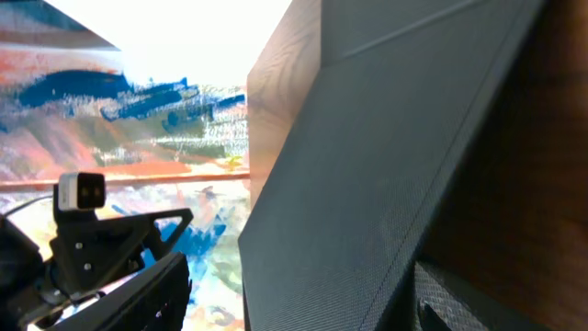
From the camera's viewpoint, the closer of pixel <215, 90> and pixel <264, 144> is pixel <264, 144>.
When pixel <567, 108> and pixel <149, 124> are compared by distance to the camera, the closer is pixel <567, 108>.
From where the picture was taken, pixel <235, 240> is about 1303 mm away.
